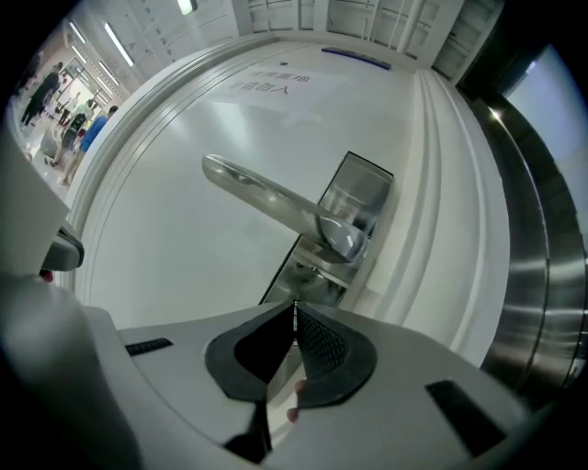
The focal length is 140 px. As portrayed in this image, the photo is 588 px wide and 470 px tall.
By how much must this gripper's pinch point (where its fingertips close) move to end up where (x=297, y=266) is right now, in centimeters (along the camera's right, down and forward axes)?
(0.8, -2.3, 2.0)

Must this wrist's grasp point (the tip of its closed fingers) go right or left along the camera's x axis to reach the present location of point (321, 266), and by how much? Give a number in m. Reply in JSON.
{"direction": "right", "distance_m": 0.030}

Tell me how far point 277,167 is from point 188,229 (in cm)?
13.9

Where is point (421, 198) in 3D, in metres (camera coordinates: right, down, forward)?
(0.133, -0.038, 0.114)

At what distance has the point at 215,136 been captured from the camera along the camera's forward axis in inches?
7.27

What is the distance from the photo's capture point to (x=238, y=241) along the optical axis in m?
0.145

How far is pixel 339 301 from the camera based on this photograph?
118mm

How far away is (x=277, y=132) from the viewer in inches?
6.98

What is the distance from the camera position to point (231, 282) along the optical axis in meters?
0.136

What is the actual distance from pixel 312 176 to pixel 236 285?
150 millimetres

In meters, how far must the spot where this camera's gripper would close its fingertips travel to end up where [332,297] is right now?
0.043

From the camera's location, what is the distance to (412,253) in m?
0.102

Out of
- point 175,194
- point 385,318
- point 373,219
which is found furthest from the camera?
point 175,194

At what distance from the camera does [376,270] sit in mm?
125

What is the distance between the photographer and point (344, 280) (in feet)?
0.392

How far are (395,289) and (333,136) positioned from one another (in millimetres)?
204

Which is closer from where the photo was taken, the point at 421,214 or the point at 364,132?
the point at 421,214

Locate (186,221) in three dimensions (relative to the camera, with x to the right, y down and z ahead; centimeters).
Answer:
(-14.2, -1.7, 15.4)

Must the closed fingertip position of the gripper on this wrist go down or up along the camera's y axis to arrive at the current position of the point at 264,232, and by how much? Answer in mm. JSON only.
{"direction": "up", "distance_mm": 55}

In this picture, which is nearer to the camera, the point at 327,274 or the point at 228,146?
the point at 327,274

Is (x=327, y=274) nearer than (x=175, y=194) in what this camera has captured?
Yes

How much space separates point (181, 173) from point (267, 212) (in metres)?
0.200

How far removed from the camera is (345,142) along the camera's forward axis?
6.61 inches

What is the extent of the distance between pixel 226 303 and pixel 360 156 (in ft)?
0.791

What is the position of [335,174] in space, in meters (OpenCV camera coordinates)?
(0.048, -0.071, 0.154)

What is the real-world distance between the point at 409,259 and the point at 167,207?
302 millimetres

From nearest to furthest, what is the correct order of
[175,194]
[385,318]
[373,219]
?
1. [385,318]
2. [373,219]
3. [175,194]
